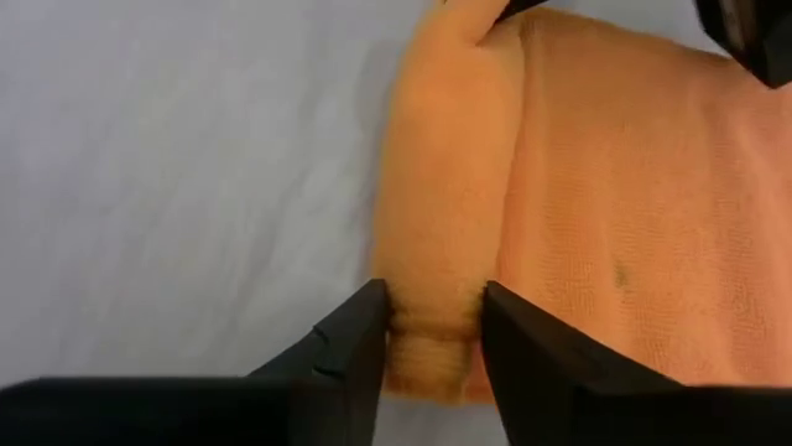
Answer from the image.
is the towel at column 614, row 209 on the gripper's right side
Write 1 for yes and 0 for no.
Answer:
1
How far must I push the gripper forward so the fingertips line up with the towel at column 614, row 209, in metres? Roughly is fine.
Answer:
0.04
